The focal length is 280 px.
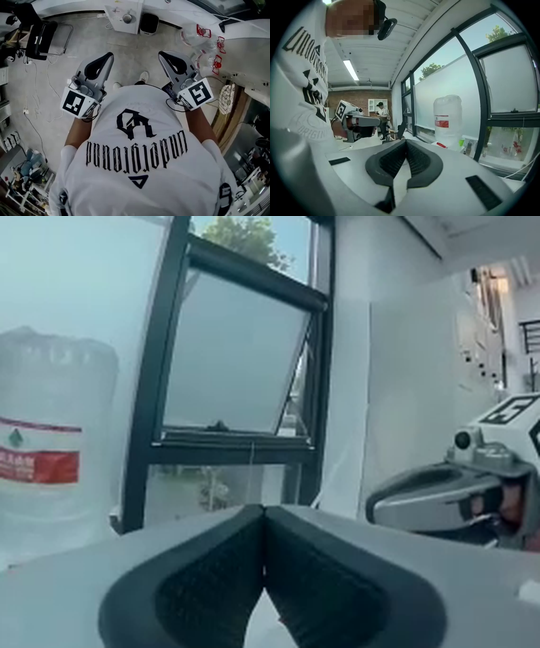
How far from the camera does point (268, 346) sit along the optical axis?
56.93 inches

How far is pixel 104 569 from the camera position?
0.207 ft

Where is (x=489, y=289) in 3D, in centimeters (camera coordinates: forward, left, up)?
(399.7, -403.0, 238.0)

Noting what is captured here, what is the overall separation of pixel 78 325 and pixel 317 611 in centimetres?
113.6

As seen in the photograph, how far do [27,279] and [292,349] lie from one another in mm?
1297

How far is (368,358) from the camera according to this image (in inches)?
51.72

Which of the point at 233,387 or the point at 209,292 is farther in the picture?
the point at 233,387

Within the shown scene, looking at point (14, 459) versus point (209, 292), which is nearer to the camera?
point (14, 459)

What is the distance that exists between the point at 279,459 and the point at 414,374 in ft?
2.415

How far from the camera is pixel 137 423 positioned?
96.4cm

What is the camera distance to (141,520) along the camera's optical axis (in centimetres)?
101.7

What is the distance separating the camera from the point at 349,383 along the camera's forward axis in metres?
1.406

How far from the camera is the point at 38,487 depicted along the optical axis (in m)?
0.408

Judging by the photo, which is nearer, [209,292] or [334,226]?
[209,292]

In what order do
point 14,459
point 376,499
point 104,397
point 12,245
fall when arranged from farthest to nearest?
point 12,245 → point 104,397 → point 14,459 → point 376,499

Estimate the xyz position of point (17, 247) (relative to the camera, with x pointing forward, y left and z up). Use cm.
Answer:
(66.7, 91.0, 60.9)

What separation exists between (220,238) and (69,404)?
1175mm

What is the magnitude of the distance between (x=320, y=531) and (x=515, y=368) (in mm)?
6436

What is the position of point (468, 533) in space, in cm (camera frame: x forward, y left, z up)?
(22.5, -17.2, -9.5)

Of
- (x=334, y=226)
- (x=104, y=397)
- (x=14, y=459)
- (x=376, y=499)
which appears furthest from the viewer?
(x=334, y=226)

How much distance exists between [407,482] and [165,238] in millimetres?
1194

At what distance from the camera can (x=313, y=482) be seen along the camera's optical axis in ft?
5.082

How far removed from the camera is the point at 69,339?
42.0cm
